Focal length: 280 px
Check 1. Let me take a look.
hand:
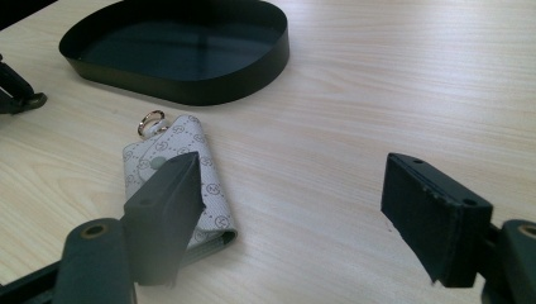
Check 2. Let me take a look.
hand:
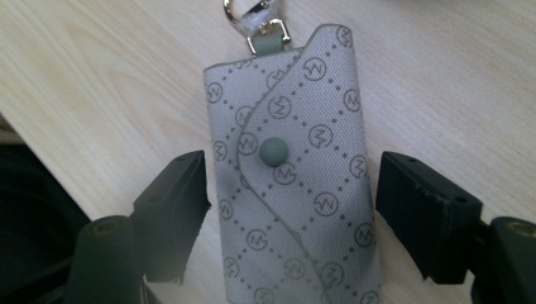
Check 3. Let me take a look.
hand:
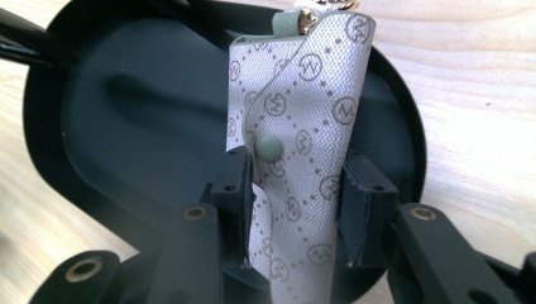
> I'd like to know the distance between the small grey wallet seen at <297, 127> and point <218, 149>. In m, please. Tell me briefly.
Looks like 0.103 metres.
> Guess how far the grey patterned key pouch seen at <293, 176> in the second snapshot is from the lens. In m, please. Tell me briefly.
0.099 metres, roughly.
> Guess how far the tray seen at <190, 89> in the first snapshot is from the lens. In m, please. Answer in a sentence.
That's 0.244 metres.
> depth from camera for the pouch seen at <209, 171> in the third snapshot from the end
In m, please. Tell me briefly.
0.182 metres.
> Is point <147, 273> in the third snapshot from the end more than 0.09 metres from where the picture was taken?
nope
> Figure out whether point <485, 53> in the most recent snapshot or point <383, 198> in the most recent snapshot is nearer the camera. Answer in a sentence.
It looks like point <383, 198> in the most recent snapshot is nearer.
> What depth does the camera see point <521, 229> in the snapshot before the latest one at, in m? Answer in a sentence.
That's 0.060 metres.
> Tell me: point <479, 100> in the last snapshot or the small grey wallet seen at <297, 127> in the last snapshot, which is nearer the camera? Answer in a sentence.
The small grey wallet seen at <297, 127> in the last snapshot is in front.
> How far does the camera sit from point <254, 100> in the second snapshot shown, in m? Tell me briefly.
Close to 0.107 metres.
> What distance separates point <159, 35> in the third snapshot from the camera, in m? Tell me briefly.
Around 0.205 metres.
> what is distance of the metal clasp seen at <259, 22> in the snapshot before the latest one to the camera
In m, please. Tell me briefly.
Estimated at 0.118 metres.
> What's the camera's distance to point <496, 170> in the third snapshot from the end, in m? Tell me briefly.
Somewhere near 0.174 metres.
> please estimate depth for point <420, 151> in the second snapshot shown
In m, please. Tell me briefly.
0.114 metres.
